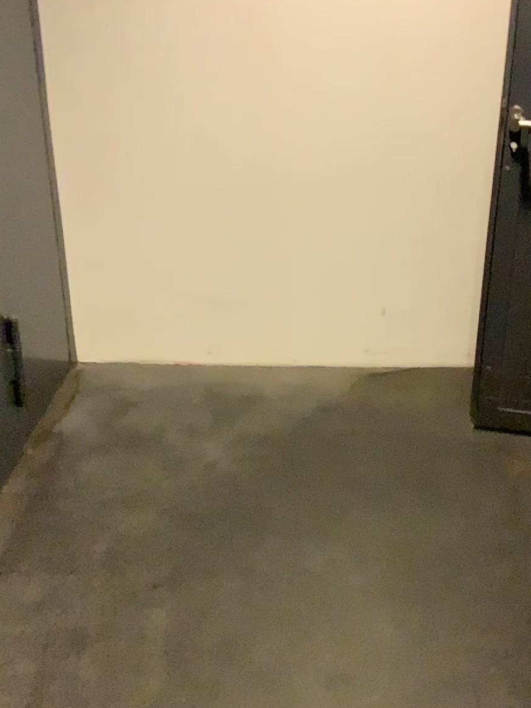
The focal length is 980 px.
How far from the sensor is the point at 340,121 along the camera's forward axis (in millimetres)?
3278

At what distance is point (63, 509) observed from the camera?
9.16ft

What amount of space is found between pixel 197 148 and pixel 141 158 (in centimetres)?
19

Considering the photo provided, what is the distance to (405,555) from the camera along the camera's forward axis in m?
2.55

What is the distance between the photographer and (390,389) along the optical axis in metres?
3.45

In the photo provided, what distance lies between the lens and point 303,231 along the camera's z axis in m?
3.45

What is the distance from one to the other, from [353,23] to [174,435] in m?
1.43

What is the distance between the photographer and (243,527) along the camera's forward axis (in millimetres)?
2695

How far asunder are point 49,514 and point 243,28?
1624 millimetres

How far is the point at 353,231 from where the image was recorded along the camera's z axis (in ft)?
11.3

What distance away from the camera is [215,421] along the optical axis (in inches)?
128

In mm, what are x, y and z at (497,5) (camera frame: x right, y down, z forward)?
(729, -1093, 3091)

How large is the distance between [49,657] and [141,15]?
6.55ft

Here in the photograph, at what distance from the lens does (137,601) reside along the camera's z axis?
2.41 m

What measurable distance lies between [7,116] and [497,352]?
1632 mm

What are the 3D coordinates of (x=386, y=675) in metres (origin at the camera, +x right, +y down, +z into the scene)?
(0.27, 0.71, 2.15)

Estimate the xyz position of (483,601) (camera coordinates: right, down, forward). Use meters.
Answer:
(0.53, 0.61, 2.36)
